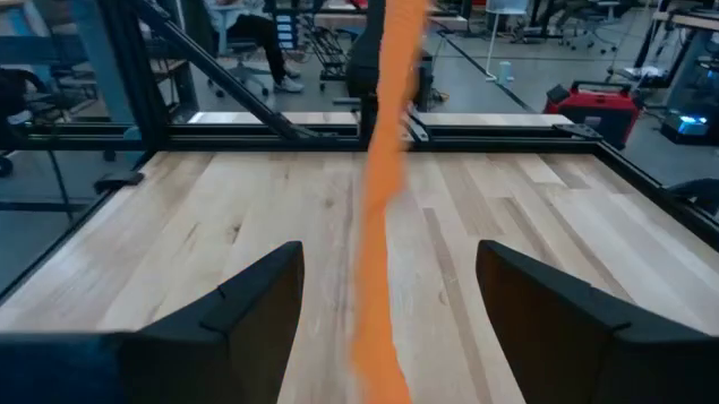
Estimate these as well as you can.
What is the depth value of the spot at (551, 54)? Roughly is fine. Answer in a sentence.
I'd estimate 4459 mm.
Give the depth of the spot at (605, 248) relative to the camera. Roughly is fine. Answer in a sentence.
The depth is 406 mm.
Which is closer to the camera if you compare the spot at (43, 309) and the spot at (617, 274)? Tell me briefly.
Going with the spot at (43, 309).
